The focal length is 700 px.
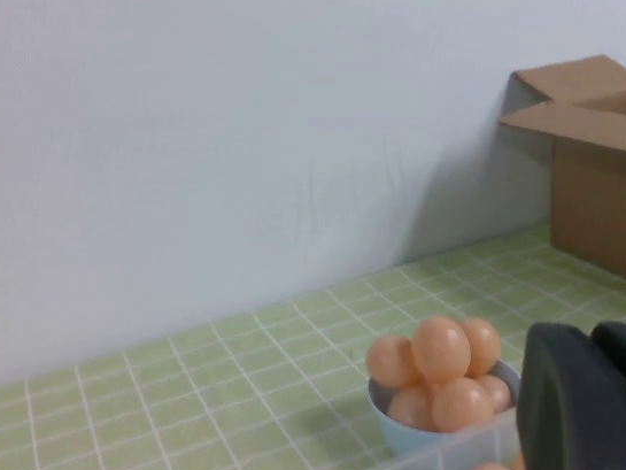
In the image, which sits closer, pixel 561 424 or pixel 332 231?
pixel 561 424

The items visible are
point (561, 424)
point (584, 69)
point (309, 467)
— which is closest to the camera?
point (561, 424)

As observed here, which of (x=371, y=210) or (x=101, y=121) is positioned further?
(x=371, y=210)

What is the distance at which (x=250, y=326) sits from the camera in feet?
2.569

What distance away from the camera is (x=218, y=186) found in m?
0.745

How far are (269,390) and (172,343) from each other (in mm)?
160

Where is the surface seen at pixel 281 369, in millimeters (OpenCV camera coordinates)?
(-30, 132, 690)

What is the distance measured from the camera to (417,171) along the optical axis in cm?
85.4

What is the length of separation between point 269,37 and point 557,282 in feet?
1.375

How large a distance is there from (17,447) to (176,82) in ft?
1.195

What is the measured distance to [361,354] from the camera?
2.296ft

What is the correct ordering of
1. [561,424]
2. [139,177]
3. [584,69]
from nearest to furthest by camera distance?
[561,424]
[139,177]
[584,69]

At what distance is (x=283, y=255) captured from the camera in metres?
0.809

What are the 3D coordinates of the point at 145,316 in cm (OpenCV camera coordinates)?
(-18.0, 8.8, 75.7)

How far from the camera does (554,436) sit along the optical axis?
101 mm

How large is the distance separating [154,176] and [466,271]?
39.0cm

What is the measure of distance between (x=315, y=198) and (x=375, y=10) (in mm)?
216

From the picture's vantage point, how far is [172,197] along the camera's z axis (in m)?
0.727

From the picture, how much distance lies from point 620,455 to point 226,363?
662 mm

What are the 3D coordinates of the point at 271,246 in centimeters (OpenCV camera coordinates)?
(-4.7, 1.3, 79.8)

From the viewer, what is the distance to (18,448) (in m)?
0.619

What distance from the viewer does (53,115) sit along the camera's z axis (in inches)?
25.55
